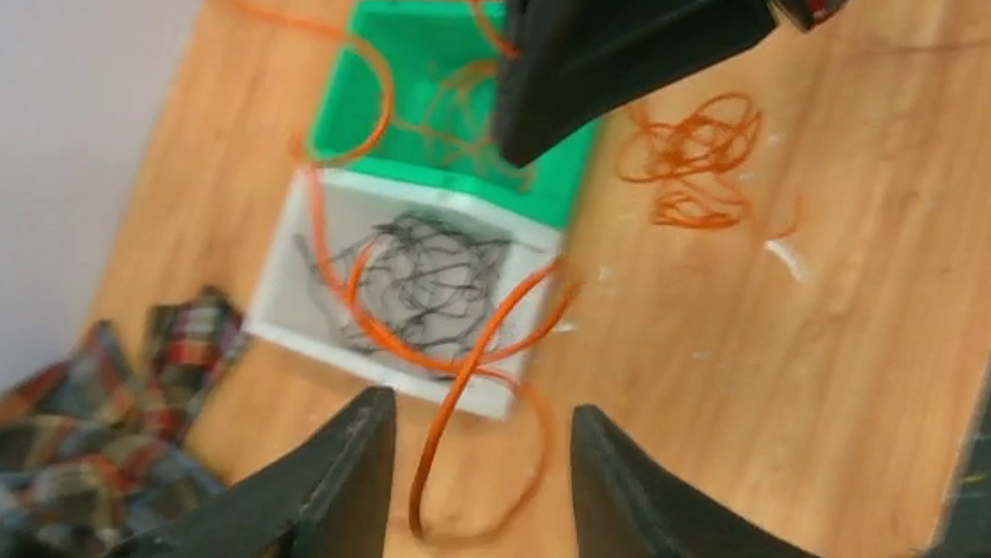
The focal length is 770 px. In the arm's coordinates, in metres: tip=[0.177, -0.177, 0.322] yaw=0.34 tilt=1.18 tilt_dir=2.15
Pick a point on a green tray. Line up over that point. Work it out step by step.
Green tray: pixel (425, 36)
Spot straight below the gripper: (771, 476)
Offset right in the picture ≈ -0.194 m
Offset up in the picture ≈ 0.292 m
Picture right, in the arm's axes = (cos(yaw), sin(yaw)) = (cos(0.34), sin(0.34)) = (0.943, 0.333)
Picture up, in the arm's axes = (-sin(yaw), cos(yaw)) = (-0.333, 0.943)
Move = offset right · picture right + offset up · picture up = -0.194 · (0.943, 0.333) + 0.292 · (-0.333, 0.943) = (-0.280, 0.211) m
Goal = tip + move = (0.177, -0.177) + (-0.280, 0.211) = (-0.103, 0.034) m
Distance to move = √((-0.280)² + 0.211²) = 0.351 m
Lined up to begin with (within 0.02 m)? 0.351 ≥ 0.02, so no
